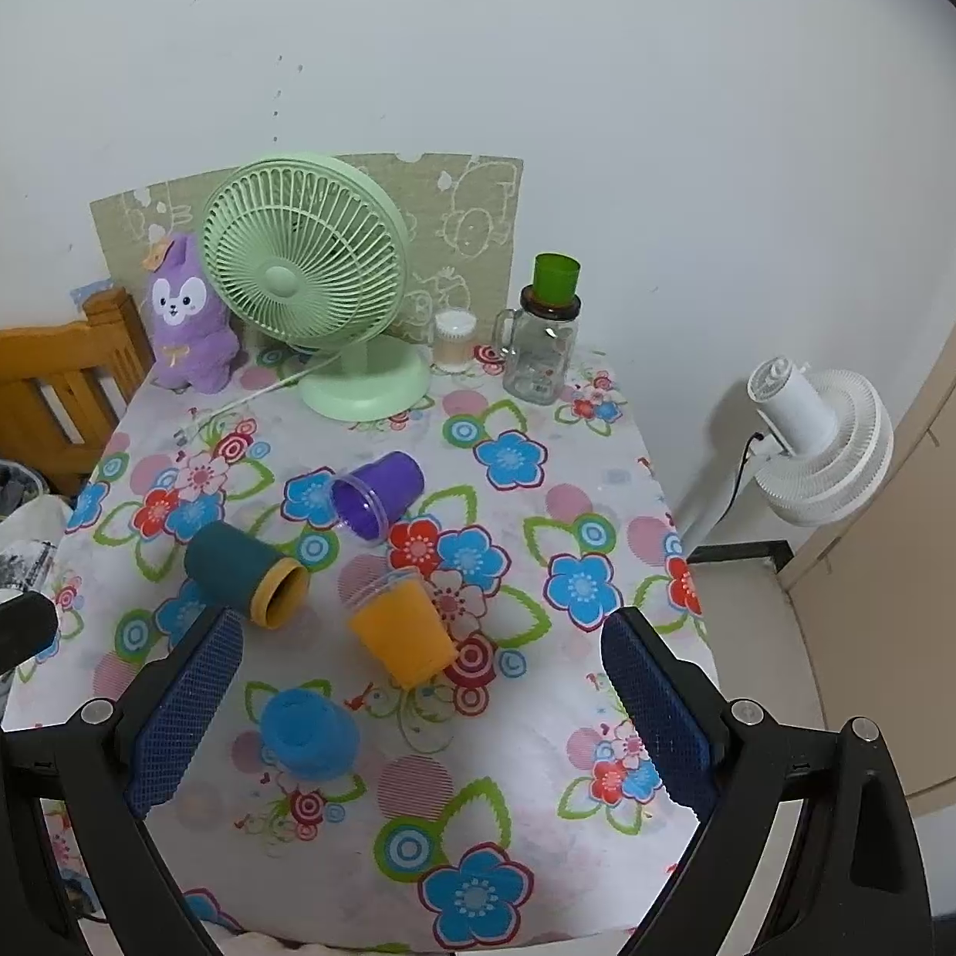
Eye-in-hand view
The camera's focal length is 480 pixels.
### Which edge of the photo, right or left, is the green desk fan at [302, 240] nearer to?
Left

### Which side of the white fan at [825, 459], right or left as the camera sees it, would you poke so that it slides farther from the blue cup at [310, 734]?
Left

### If the photo were rotated 90 degrees counterclockwise, would the white fan at [825, 459] appear below or above the green desk fan at [302, 240]?
Above

### A horizontal line sweeps up the photo from the bottom edge. Which of the blue cup at [310, 734] or the white fan at [825, 459] does it touch first?
The blue cup

### If only the right half of the picture were kept, would the blue cup at [310, 734] be cropped out?
Yes

